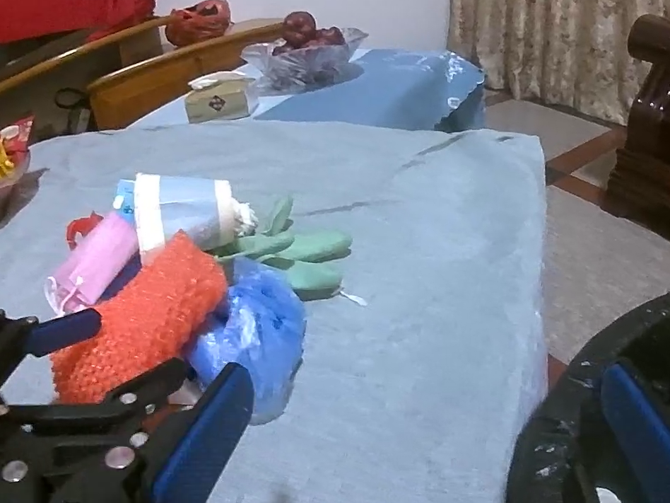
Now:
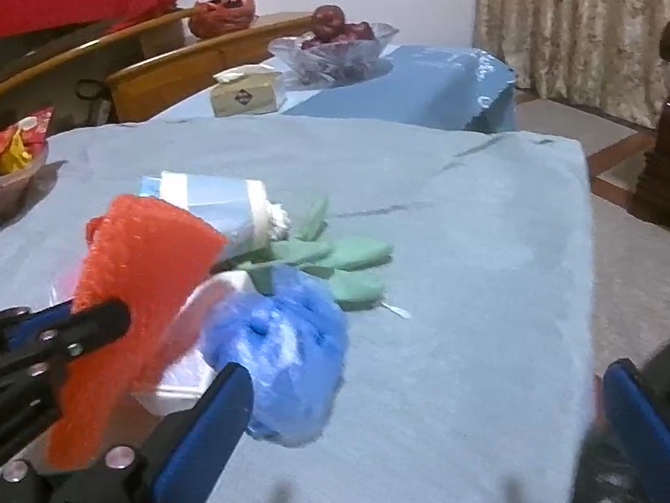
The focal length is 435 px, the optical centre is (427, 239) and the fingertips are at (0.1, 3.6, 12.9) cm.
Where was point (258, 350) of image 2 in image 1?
[220, 333]
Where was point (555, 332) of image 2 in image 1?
[503, 315]
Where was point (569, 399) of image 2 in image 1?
[513, 376]
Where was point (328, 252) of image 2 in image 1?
[287, 244]
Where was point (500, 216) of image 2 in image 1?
[459, 210]
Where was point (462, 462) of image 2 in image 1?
[411, 435]
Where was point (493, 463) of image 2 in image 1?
[440, 436]
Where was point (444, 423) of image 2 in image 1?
[397, 401]
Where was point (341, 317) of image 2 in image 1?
[298, 304]
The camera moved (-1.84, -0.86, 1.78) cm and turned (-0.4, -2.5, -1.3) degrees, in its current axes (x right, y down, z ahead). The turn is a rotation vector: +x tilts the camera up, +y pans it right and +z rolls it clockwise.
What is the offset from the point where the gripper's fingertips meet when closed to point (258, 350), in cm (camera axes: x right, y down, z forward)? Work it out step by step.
In image 1: (220, 333)
Lens distortion: significant, but it mostly cancels in the depth
Without the rotation = (220, 333) rotated by (0.4, 2.5, 1.3) degrees = (241, 324)
Parallax in y = 324 − 350 = -26 px
Pixels from centre = 324 − 239 = 85 px
Depth = (focal length × move down − pixels from centre × move ahead) ÷ parallax = (435 × (-0.86) − 85 × 1.78) ÷ (-26) = (-374.1 − 151.3) ÷ (-26) = -525.4 ÷ (-26) = 20.2 cm
Right of the camera ≈ -8.5 cm
Down from the camera ≈ 5.6 cm
Offset = (right, down, depth) − fingertips = (-8.5, 5.6, 20.2) − (0.1, 3.6, 12.9) = (-8.6, 2.0, 7.3) cm
Between the fingers? no
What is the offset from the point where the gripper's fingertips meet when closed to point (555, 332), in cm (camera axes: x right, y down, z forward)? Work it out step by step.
In image 1: (503, 315)
Lens distortion: too large to triangulate
Depth ≈ 24.3 cm
Right of the camera ≈ 7.5 cm
Down from the camera ≈ 5.5 cm
Offset = (right, down, depth) − fingertips = (7.5, 5.5, 24.3) − (0.1, 3.6, 12.9) = (7.4, 1.9, 11.4) cm
Between the fingers? no
